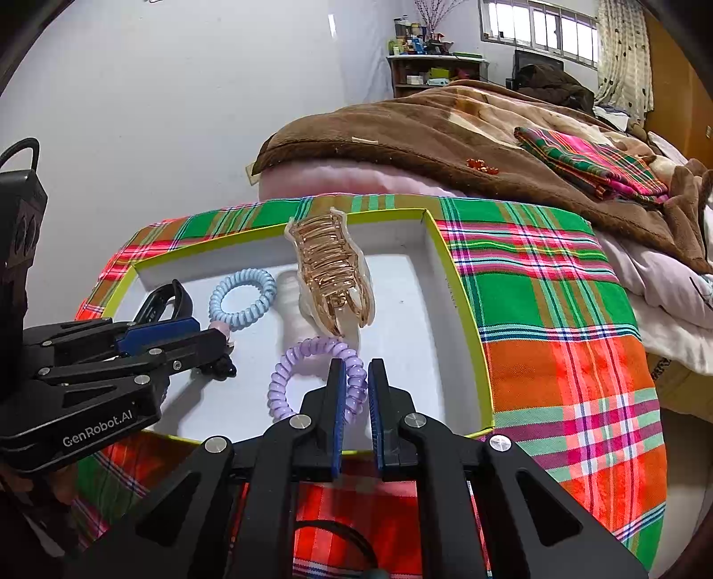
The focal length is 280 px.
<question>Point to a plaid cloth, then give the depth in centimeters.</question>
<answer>[557, 290], 15.8cm</answer>
